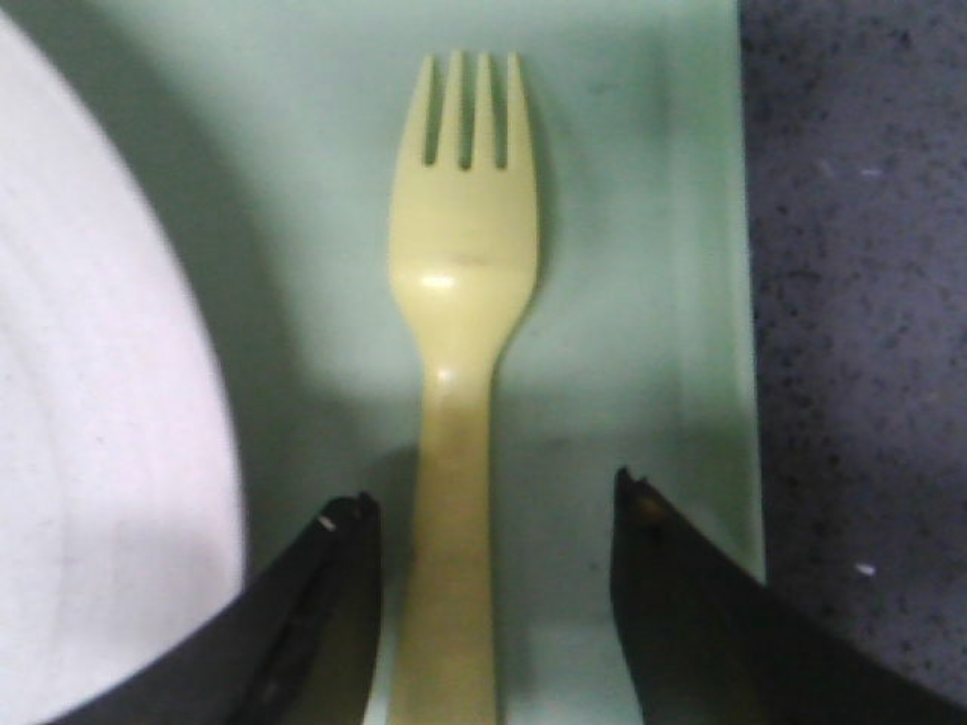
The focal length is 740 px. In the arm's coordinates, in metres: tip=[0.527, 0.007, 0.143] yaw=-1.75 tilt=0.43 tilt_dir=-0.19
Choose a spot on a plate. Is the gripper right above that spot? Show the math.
Plate: pixel (123, 550)
Where the gripper would land: (496, 536)
Gap right in the image ≈ -0.062 m
Gap up in the image ≈ 0.000 m
Image right, in the arm's axes = (cos(yaw), sin(yaw)) = (cos(-1.75), sin(-1.75)) = (-0.178, -0.984)
Image up, in the arm's axes = (-sin(yaw), cos(yaw)) = (0.984, -0.178)
Move = gap right × image right + gap up × image up = -0.062 × (-0.178, -0.984) + 0.000 × (0.984, -0.178) = (0.011, 0.061) m
New position = tip + move = (0.527, 0.007) + (0.011, 0.061) = (0.538, 0.068) m
Distance to move = √(0.011² + 0.061²) = 0.062 m
Lined up (within 0.02 m)? 0.062 ≥ 0.02, so no
